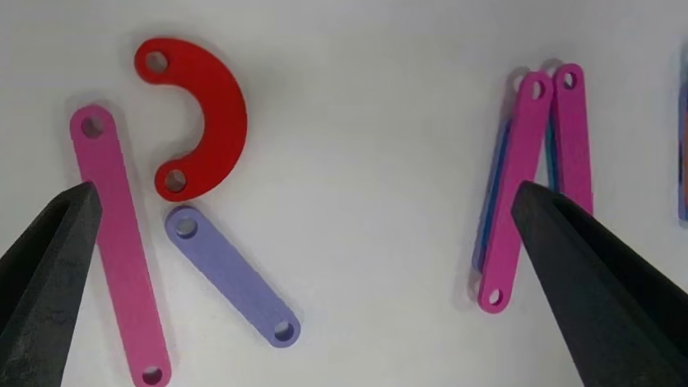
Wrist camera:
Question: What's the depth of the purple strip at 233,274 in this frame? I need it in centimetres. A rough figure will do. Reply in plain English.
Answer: Estimated at 24 cm.

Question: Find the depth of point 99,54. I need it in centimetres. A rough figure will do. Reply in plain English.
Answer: 21 cm, roughly.

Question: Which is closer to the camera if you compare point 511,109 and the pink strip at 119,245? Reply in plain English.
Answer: Closer: the pink strip at 119,245

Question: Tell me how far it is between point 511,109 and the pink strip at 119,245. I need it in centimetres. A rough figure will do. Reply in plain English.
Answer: roughly 21 cm

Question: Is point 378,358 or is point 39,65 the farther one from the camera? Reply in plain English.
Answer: That's point 378,358.

